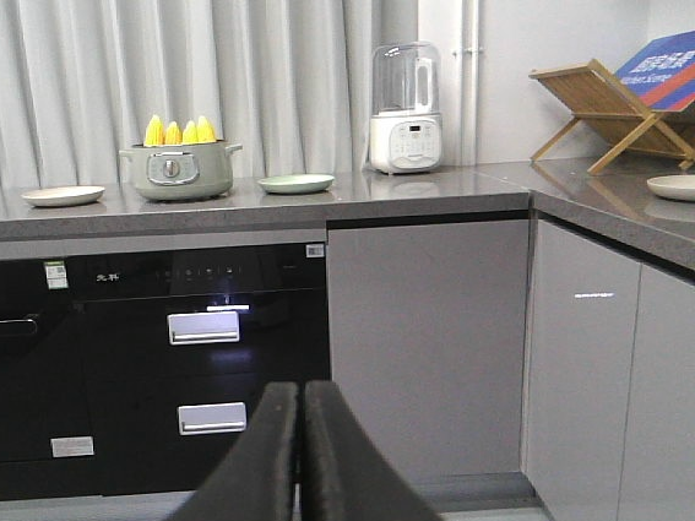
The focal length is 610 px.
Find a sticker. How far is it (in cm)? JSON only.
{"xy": [64, 446], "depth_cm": 149.2}
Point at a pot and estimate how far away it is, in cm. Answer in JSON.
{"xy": [168, 172], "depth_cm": 139.8}
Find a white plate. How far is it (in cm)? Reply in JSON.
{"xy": [66, 195], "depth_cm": 148.0}
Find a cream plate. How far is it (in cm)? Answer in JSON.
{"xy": [668, 186], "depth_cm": 110.8}
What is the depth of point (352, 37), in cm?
185.0
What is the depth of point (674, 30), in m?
1.73
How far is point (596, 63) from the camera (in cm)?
143.4
